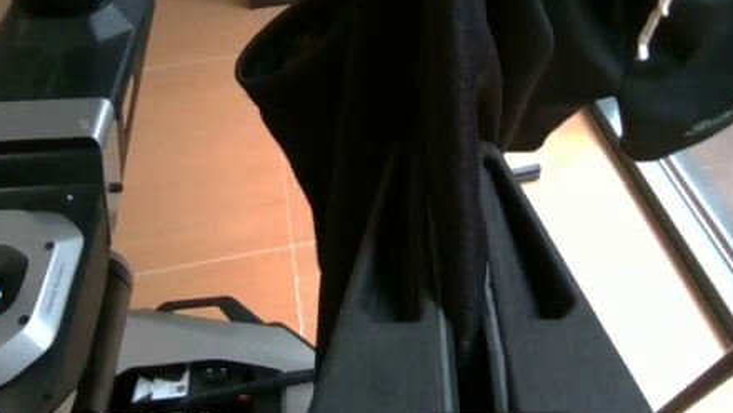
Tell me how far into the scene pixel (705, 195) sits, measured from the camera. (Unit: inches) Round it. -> Approximately 51 in.
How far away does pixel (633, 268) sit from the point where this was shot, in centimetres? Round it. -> Approximately 124 cm.
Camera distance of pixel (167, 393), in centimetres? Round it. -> Approximately 98 cm.
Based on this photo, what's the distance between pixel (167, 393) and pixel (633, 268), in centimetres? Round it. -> Approximately 103 cm.
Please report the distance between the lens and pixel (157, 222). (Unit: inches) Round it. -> Approximately 57 in.
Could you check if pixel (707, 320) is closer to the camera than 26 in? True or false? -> False.
